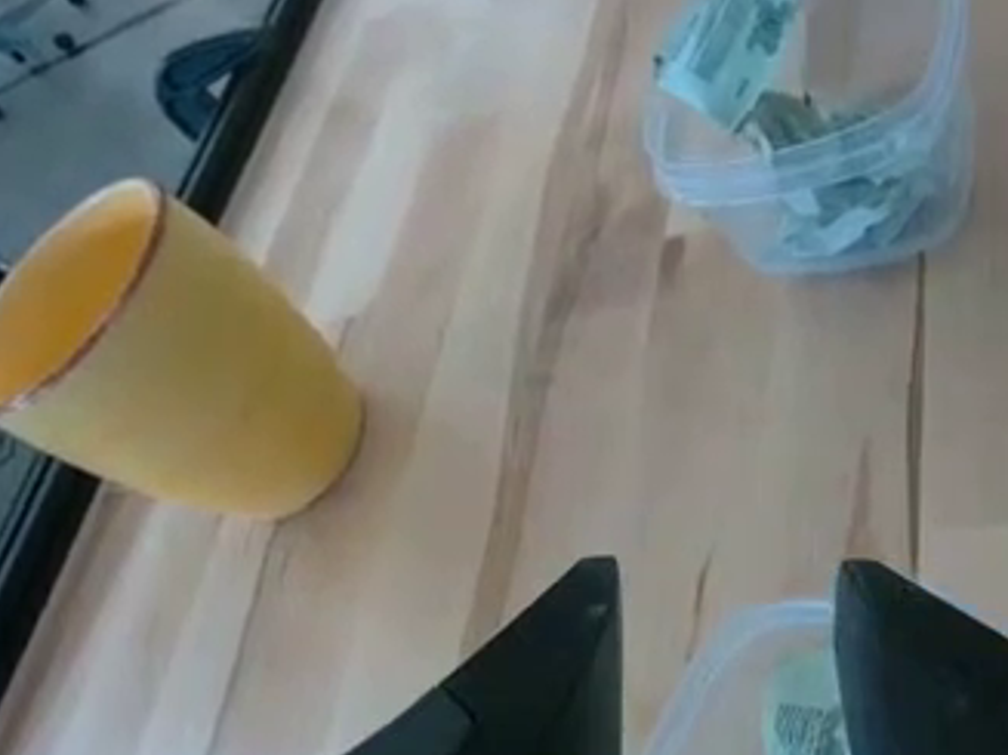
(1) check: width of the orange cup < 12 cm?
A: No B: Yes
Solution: B
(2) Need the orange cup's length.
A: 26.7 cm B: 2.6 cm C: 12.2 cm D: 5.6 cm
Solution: C
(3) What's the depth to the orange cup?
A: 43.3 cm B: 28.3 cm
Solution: B
